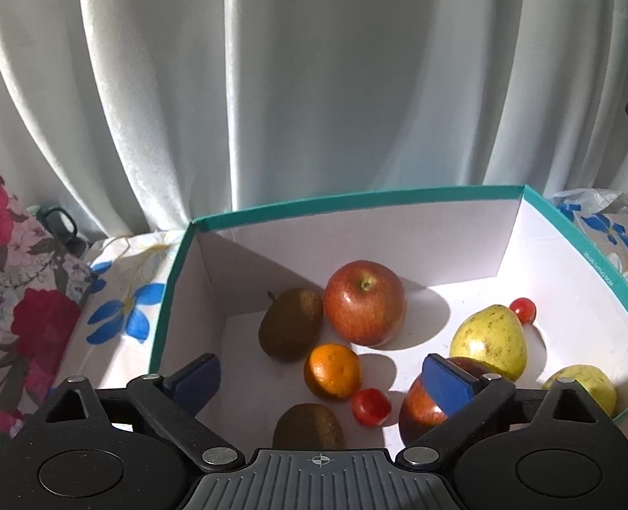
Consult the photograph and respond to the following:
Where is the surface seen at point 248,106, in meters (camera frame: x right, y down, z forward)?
(-0.067, -0.153, 0.323)

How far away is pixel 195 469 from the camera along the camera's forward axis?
0.190 ft

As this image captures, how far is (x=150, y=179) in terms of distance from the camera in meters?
0.366

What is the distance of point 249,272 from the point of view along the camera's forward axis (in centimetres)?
27.8

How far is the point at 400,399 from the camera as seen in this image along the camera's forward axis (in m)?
0.230

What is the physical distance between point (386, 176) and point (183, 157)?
25.1 centimetres

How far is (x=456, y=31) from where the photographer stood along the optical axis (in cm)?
30.0

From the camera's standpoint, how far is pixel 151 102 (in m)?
0.305

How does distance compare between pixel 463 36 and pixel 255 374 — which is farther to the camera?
pixel 463 36

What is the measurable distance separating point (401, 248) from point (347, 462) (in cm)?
23.7

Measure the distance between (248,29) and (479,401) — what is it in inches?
13.13

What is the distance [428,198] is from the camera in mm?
255

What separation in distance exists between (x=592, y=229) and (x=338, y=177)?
1.253 ft

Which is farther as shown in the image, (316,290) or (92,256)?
(92,256)

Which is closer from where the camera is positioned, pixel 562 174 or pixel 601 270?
pixel 601 270

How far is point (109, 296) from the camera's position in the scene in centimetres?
34.0

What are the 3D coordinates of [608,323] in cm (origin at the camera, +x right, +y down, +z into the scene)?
(20.7, 4.4, 16.8)
